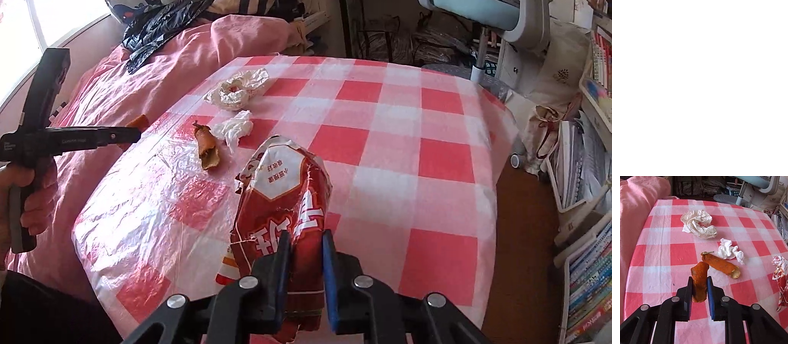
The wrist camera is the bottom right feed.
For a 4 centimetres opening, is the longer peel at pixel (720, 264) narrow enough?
yes
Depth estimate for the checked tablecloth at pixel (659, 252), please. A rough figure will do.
21 centimetres
